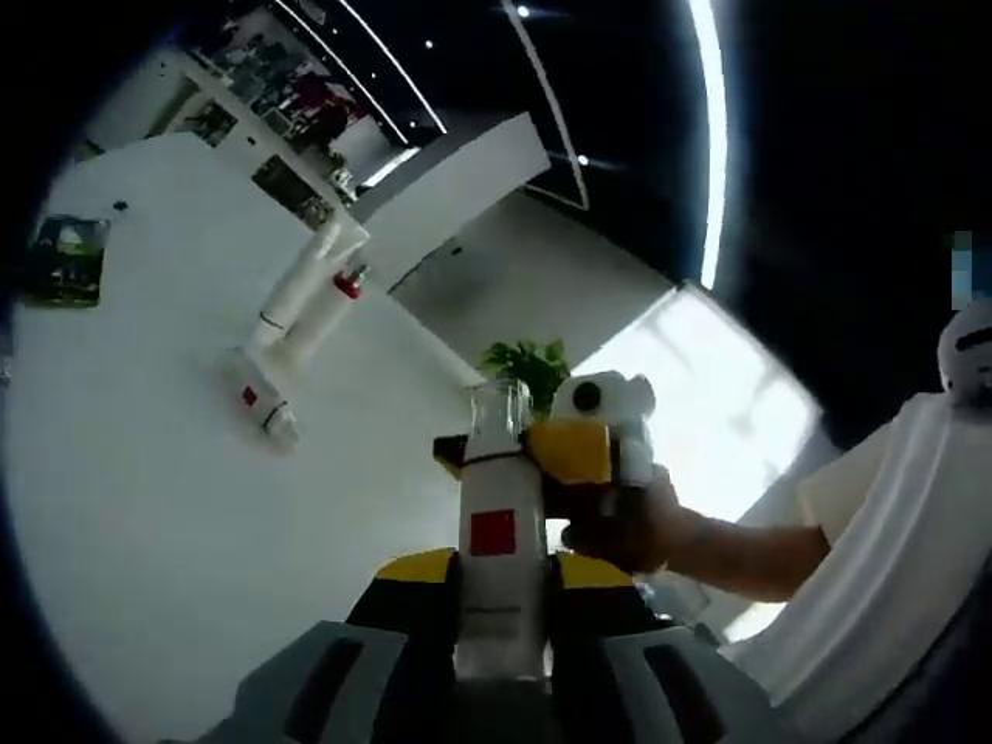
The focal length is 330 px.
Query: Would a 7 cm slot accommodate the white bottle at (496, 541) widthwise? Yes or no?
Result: Yes
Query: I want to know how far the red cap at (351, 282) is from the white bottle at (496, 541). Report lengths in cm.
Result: 36.1 cm
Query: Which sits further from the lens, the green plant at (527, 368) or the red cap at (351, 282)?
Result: The green plant
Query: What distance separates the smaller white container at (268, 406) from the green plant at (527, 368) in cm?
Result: 93.7 cm
